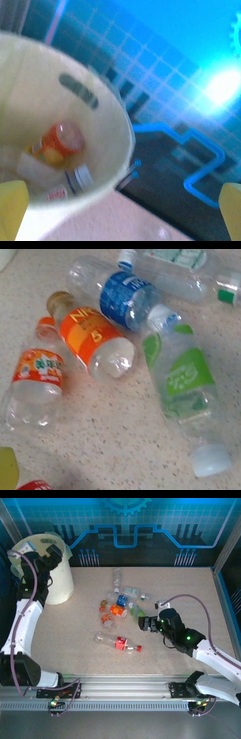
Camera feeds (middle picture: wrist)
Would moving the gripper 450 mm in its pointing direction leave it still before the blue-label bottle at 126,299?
no
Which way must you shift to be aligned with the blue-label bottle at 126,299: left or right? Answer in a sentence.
In the photo, the blue-label bottle at 126,299 is found to the left of the gripper.
